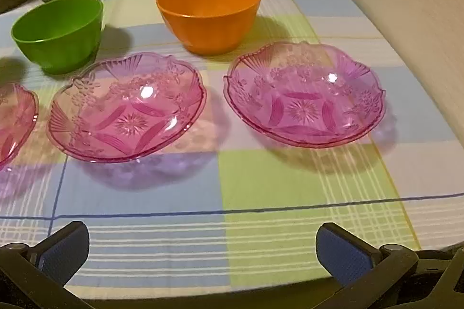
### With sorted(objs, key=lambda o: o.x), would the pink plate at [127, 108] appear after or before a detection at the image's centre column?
before

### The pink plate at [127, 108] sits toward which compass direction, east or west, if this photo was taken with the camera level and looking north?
west

